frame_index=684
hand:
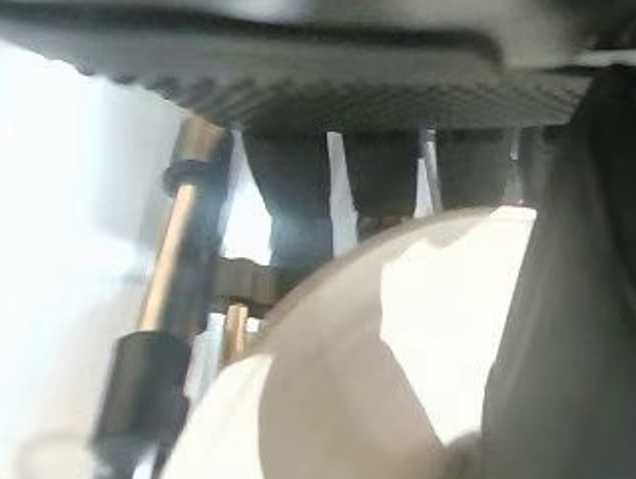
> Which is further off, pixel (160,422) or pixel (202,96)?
Pixel (160,422).
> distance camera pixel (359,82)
About 7.0 cm.
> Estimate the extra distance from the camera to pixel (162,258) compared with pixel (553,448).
About 5.7 cm.
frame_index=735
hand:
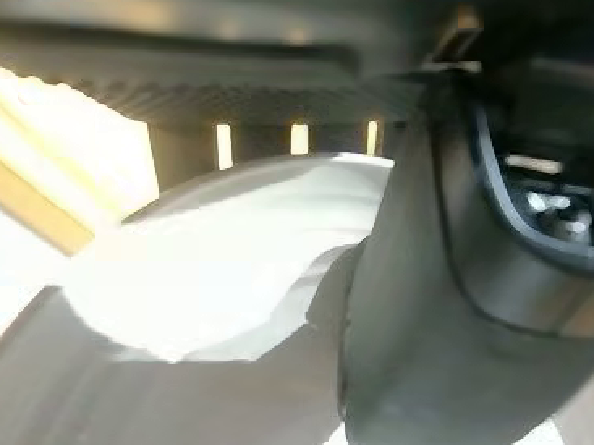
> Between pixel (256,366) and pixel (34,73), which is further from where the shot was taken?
Pixel (256,366).
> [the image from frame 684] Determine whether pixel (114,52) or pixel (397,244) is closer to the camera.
Pixel (114,52).
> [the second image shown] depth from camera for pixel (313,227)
About 11.4 cm.
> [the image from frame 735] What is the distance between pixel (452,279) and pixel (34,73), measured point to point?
About 5.8 cm.
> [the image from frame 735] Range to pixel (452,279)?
About 5.3 cm.
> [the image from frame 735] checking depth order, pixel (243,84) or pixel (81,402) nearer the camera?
Pixel (243,84).
